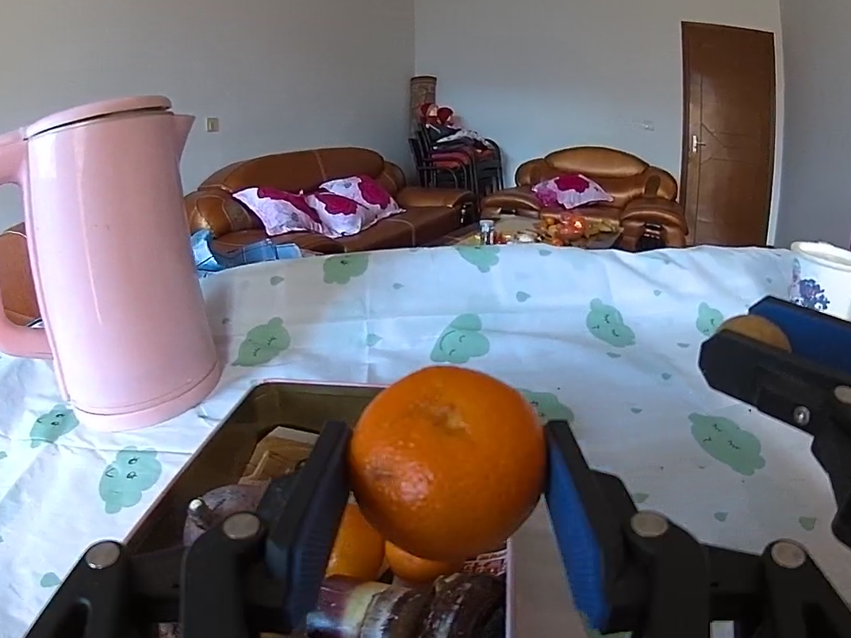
If the box drawn around the pink kettle is expanded until it covers the orange at (448,455) too, which vertical edge of the box stays where it was, the left or right one?
A. left
B. right
A.
If you read the image row by row starting at the top edge, which of the orange at (448,455) or the pink kettle comes up first?
A. the orange
B. the pink kettle
B.
Consider two claims. First: the pink kettle is farther from the lens than the orange at (448,455). Second: the orange at (448,455) is farther from the lens than the pink kettle. Which one is wrong, the second claim or the first claim?
A. the first claim
B. the second claim
B.
Would the pink kettle have to move rightward in the image to sit directly above or below the orange at (448,455)?
A. no
B. yes
B.
Pulled directly away from the camera, would the orange at (448,455) lead the way ahead of the pink kettle?
A. no
B. yes
A.
